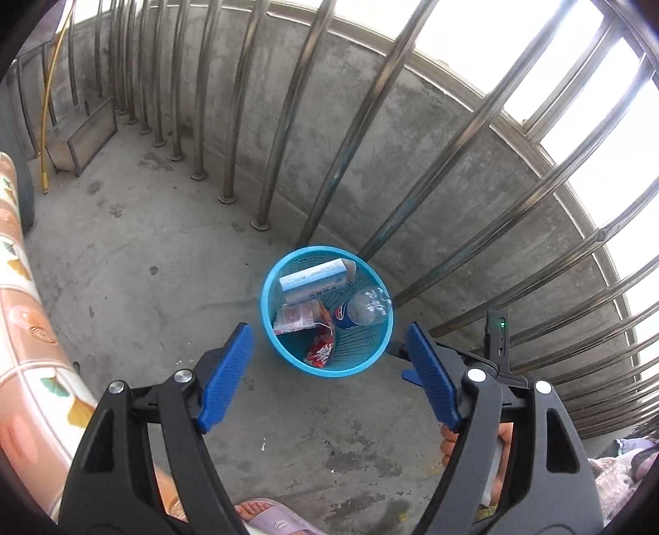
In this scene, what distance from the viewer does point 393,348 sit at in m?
0.273

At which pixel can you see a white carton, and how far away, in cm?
[317, 278], 47.0 cm

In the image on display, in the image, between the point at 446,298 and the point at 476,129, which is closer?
the point at 476,129

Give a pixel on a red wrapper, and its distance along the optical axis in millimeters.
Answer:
[323, 350], 487 millimeters

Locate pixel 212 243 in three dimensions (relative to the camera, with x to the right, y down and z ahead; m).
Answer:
(-0.333, -0.052, 0.655)

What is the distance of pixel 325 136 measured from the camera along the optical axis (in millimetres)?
580

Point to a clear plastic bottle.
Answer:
(367,307)

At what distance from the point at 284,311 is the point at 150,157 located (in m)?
0.788

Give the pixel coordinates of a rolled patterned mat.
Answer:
[25, 313]

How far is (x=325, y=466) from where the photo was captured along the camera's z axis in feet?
1.525

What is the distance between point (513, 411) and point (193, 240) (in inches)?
29.24

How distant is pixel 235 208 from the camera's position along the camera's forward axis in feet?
2.419

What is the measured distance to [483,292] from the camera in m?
0.627

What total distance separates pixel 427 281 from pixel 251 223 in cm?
52.0

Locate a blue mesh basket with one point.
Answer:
(265, 307)

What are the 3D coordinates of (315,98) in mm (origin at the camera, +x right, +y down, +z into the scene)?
(-39, -392, 516)

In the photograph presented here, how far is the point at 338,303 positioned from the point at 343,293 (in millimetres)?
35

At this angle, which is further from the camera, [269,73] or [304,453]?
[269,73]

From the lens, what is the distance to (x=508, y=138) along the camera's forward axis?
0.368 meters

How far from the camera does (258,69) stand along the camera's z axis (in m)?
0.520

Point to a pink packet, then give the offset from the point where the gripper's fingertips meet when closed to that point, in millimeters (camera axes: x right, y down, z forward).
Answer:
[297, 317], offset (-67, 73, 357)

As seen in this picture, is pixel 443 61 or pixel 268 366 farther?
pixel 268 366

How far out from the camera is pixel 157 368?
1.474 ft
